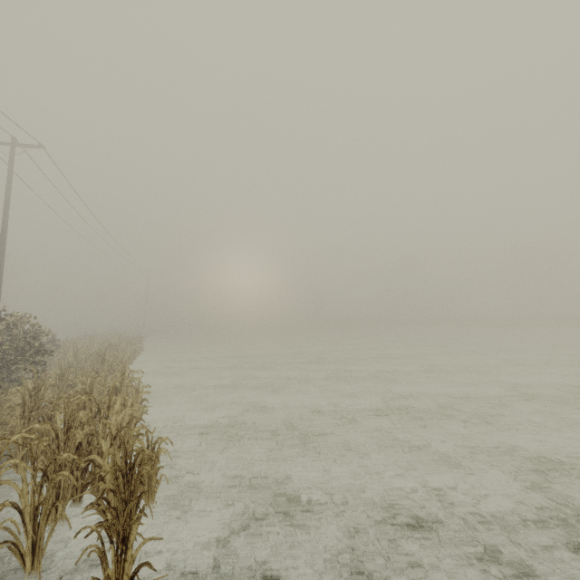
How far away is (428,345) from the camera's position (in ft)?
91.9

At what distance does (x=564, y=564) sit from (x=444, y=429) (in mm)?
4295

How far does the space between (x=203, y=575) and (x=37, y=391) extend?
6201 millimetres

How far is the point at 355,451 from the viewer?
21.8 ft

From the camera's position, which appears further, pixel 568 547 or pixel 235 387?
pixel 235 387

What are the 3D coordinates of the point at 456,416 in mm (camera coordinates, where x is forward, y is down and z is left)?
(8695, 3791, -4986)

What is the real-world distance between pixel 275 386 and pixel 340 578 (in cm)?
973

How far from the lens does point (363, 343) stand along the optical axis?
112ft

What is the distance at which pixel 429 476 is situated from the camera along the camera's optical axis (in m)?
5.57

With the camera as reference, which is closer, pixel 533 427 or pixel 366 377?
pixel 533 427

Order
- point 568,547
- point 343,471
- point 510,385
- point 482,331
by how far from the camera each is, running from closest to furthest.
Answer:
1. point 568,547
2. point 343,471
3. point 510,385
4. point 482,331

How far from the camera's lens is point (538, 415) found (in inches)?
338

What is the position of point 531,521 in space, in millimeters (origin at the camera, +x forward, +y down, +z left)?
(4305, 3437, -3585)

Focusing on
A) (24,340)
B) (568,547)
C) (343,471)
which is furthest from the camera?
(24,340)

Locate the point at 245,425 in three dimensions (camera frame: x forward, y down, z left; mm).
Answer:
(8469, 3956, 1310)

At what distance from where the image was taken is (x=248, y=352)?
25719 mm

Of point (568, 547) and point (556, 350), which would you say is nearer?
point (568, 547)
